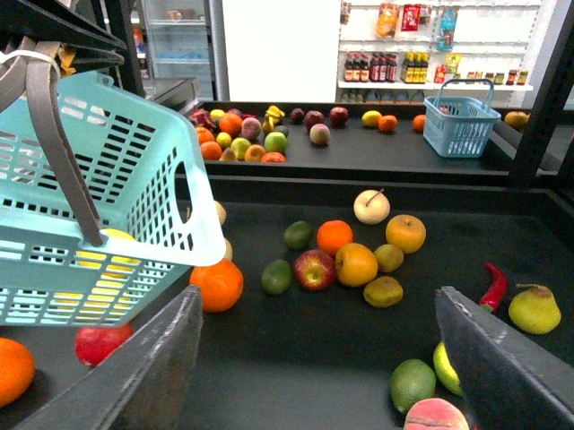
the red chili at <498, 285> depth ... 27.6 inches
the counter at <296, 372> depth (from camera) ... 21.9 inches
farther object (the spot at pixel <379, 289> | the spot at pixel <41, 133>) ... The spot at pixel <379, 289>
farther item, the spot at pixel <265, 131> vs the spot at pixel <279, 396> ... The spot at pixel <265, 131>
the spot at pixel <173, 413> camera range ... 3.3 inches
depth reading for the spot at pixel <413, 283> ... 29.0 inches
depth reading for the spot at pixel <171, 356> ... 3.1 inches
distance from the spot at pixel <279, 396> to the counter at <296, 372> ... 1.9 inches
